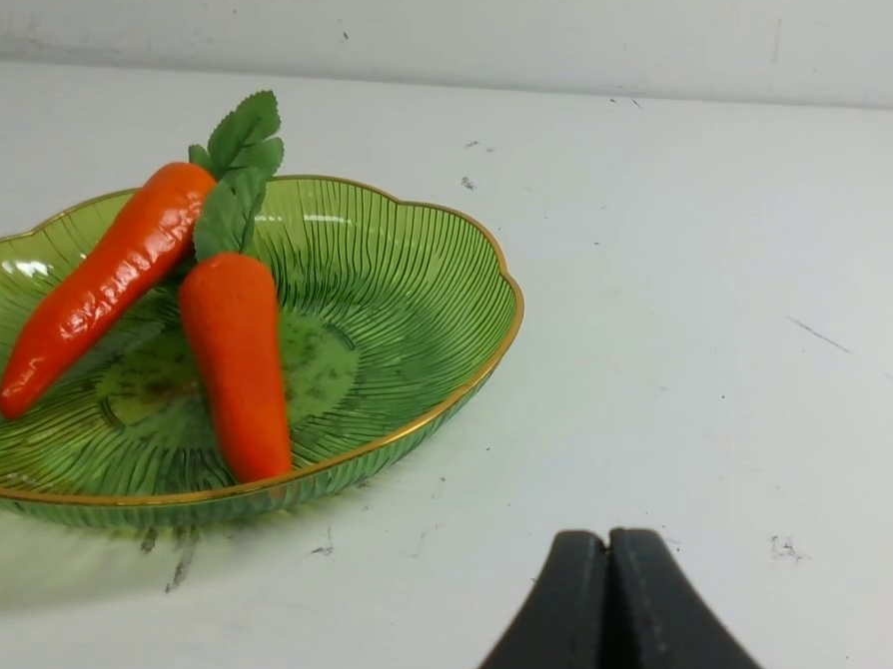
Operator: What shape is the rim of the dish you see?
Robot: Rounded with a scalloped edge
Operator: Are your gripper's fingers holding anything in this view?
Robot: No, the gripper isn't holding anything.
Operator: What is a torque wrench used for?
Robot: It is used to tighten bolts or nuts to a specific torque.
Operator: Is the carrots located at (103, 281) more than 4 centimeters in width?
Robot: nope
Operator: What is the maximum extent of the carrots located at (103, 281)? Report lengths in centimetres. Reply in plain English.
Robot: The physical length of the carrots located at (103, 281) comes to roughly 13.1 centimeters.
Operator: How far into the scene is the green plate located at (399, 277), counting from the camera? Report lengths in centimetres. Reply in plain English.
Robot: Relative to the camera, the green plate located at (399, 277) sits at a depth of 44.8 centimeters.
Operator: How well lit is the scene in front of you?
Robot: The scene is brightly lit, with shiny highlights on some surfaces.
